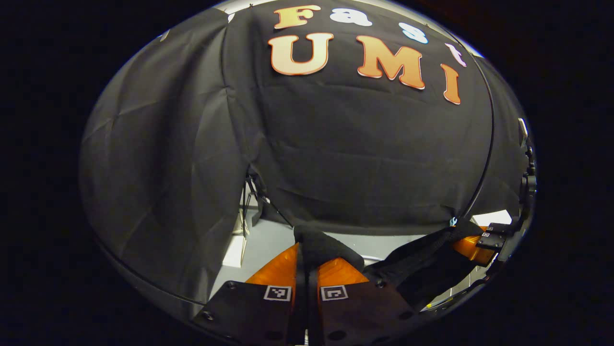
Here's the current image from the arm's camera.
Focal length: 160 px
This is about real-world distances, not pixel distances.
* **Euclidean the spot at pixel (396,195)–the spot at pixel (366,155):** 35 centimetres
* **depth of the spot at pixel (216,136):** 69 centimetres
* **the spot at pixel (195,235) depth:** 59 centimetres
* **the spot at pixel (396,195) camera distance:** 83 centimetres
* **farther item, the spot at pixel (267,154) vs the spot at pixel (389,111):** the spot at pixel (267,154)
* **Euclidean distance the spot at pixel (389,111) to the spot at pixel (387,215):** 76 centimetres
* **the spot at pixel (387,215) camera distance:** 93 centimetres
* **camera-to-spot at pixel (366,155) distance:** 81 centimetres
